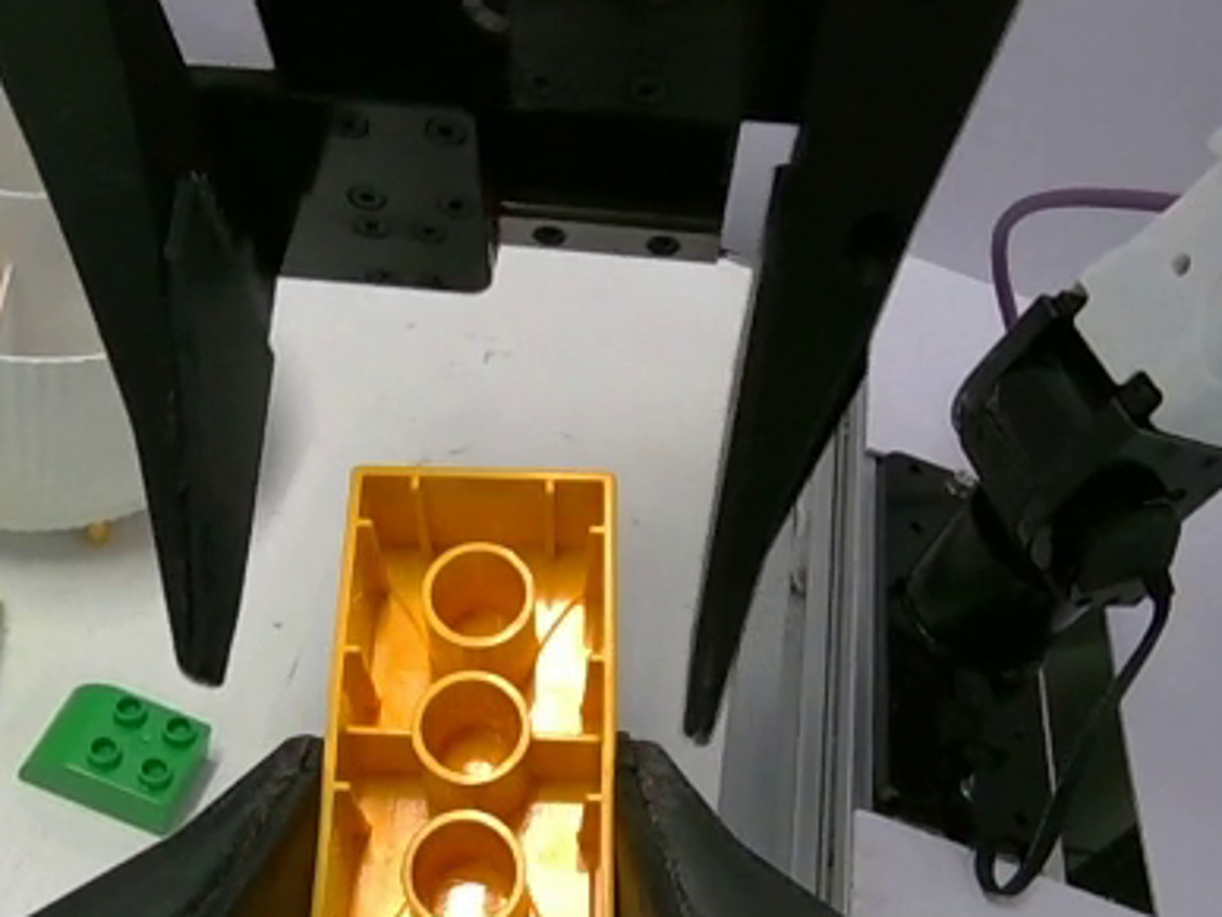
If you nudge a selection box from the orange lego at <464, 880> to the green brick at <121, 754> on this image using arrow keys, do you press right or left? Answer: Left
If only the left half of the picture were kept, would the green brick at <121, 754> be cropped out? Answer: No
